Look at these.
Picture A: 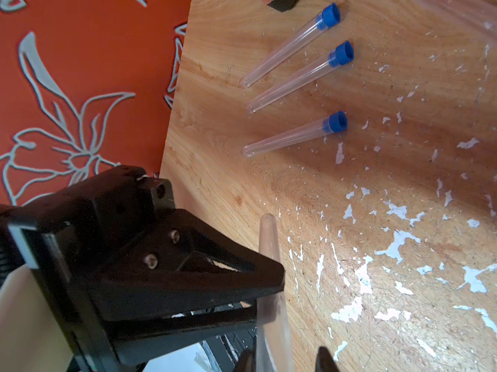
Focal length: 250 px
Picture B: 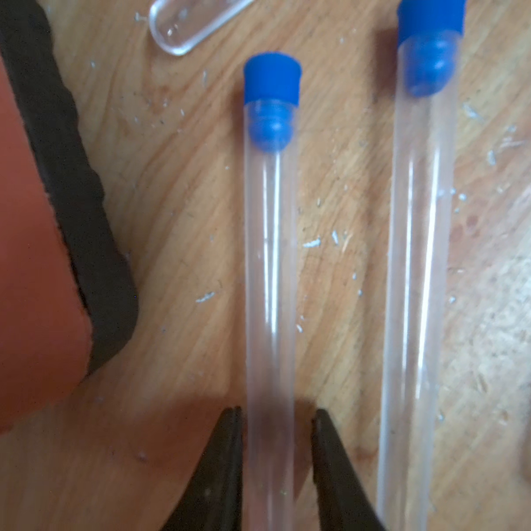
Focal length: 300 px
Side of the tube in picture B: left.
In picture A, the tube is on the right.
